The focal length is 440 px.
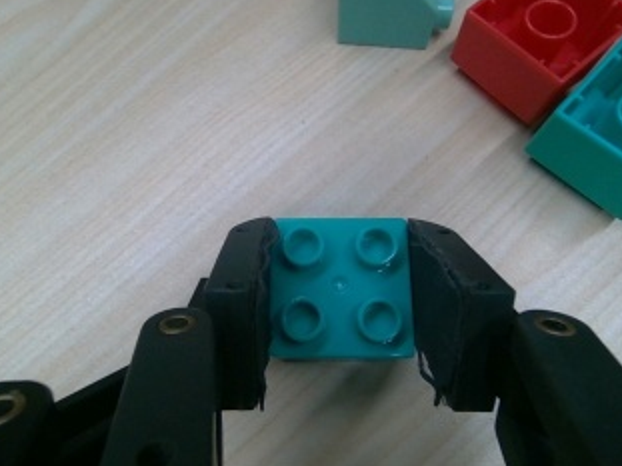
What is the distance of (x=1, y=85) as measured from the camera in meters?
0.146

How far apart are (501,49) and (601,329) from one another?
76mm

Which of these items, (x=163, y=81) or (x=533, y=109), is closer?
(x=533, y=109)

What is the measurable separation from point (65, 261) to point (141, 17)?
3.53 inches

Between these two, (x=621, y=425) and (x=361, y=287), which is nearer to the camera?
(x=621, y=425)

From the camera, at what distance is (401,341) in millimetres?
94

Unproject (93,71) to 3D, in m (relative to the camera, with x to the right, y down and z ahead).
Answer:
(-0.074, -0.055, 0.146)

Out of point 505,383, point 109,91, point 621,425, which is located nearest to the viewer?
point 621,425

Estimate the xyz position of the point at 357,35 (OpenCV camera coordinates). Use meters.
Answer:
(0.014, -0.063, 0.138)

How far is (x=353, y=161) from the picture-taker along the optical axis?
129mm

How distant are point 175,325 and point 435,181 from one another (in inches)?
3.35

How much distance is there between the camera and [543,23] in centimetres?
11.8

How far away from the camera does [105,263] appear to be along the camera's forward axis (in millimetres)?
124

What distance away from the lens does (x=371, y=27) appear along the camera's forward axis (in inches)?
5.28

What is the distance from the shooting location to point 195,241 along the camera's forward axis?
0.407 ft

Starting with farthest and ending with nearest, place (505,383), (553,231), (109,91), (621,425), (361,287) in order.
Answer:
(109,91) → (553,231) → (361,287) → (505,383) → (621,425)

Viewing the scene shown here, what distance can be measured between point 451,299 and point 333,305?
27 millimetres

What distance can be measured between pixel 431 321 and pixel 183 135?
9.5cm

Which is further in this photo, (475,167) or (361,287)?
(475,167)

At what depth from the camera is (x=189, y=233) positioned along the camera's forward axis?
125mm

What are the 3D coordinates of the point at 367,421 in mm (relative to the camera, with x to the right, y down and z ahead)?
(14, 46, 106)

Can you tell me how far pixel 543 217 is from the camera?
0.120 meters

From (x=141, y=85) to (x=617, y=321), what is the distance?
0.155 meters
